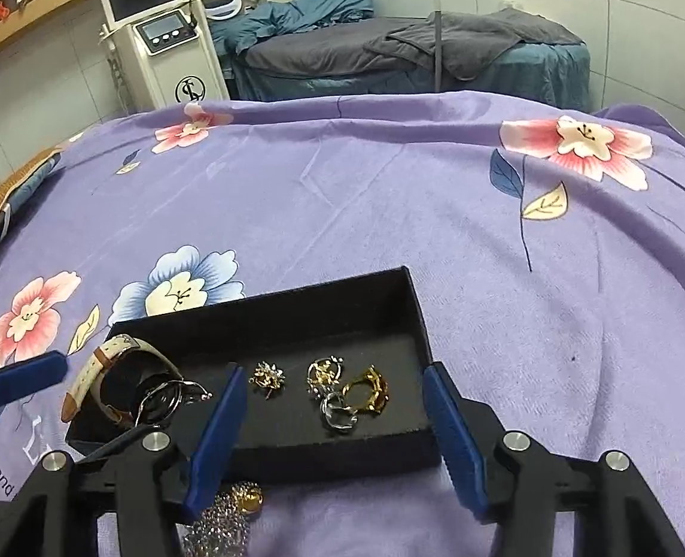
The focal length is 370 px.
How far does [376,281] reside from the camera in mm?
195

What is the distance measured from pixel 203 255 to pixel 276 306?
0.507ft

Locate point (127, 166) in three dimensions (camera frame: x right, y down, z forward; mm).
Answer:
(-376, -195, 546)

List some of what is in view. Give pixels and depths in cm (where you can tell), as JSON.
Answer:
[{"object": "black tray", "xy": [409, 300]}, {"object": "silver chain necklace", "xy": [219, 526]}, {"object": "bedspread", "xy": [514, 276], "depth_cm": 21.6}, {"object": "screen", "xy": [164, 24], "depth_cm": 108.8}]

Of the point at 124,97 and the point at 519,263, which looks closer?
the point at 519,263

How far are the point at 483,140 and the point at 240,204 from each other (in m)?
0.260

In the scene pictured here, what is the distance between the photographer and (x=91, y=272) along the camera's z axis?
13.30 inches

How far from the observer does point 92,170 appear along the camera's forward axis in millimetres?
576

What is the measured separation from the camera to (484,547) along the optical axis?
4.30 inches

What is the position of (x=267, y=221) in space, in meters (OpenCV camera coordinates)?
(-0.071, -0.054, 0.339)

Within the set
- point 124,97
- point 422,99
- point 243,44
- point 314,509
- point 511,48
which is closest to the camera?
point 314,509

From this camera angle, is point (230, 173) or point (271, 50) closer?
point (230, 173)

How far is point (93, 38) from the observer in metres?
1.220

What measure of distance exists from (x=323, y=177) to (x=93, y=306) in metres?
0.271

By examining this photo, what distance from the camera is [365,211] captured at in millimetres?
315

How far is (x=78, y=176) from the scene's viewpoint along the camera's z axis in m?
0.576

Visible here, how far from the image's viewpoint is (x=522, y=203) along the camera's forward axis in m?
0.265

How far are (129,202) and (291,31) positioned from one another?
4.952ft
